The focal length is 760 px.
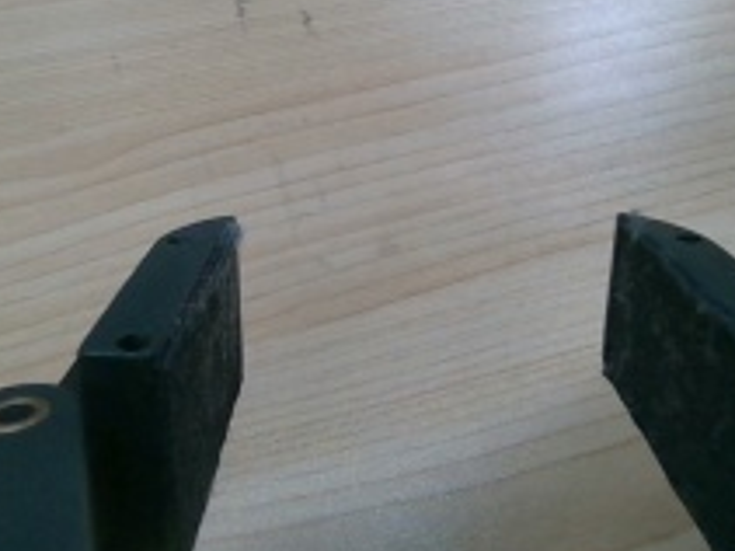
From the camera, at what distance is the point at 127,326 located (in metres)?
0.076

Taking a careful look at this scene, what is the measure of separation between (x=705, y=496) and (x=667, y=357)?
0.017m

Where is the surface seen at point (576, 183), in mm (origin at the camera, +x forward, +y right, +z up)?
(200, 55, 25)

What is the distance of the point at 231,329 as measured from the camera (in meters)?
0.106

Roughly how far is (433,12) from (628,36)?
0.064 m

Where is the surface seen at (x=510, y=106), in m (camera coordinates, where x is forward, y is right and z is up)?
(0.220, 0.042, 0.050)

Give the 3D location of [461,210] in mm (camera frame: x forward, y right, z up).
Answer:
(196, 24, 17)

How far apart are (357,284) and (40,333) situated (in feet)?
0.248

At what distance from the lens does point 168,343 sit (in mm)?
74

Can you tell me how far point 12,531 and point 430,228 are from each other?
0.147 m

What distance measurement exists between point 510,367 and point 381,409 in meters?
0.030

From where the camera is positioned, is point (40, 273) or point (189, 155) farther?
point (189, 155)

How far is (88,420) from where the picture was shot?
7.3 cm

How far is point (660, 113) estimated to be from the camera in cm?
21.6

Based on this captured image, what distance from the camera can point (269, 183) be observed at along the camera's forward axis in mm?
204

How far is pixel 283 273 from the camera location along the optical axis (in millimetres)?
185

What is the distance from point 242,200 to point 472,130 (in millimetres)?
68

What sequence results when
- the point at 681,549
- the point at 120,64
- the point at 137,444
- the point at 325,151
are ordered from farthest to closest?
the point at 120,64
the point at 325,151
the point at 681,549
the point at 137,444

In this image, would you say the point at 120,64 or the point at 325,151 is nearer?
the point at 325,151

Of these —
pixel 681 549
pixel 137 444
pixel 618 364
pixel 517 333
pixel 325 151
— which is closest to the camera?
pixel 137 444

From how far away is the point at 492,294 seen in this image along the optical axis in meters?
0.179

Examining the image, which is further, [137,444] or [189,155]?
[189,155]

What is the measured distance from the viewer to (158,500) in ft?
0.247
